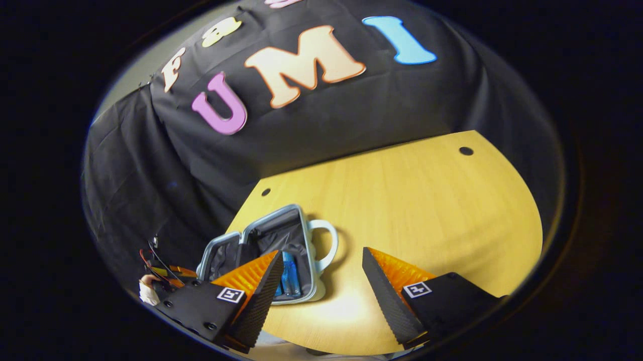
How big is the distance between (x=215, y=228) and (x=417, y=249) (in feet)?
3.73

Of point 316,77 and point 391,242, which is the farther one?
point 316,77

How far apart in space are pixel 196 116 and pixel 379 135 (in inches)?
35.36

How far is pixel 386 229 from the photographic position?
1.194 feet

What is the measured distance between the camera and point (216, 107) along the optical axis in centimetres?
53.4

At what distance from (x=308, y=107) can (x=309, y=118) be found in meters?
0.05

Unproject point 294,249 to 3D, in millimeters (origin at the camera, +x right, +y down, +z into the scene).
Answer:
(-71, 199, 409)

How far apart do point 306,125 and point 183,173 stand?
865 mm

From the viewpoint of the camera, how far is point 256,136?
65.2 centimetres

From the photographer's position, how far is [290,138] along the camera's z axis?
0.65 meters

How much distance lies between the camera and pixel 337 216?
0.47 metres

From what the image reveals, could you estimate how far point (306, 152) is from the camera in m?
0.69

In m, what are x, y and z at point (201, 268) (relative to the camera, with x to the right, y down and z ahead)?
(-0.420, 0.331, 0.375)

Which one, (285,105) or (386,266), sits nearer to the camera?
(386,266)

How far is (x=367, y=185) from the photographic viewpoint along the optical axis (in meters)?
0.52

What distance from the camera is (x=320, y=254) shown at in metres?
0.39

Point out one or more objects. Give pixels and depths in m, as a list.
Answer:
- open suitcase (271, 240): 0.477 m

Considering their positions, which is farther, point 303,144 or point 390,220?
point 303,144
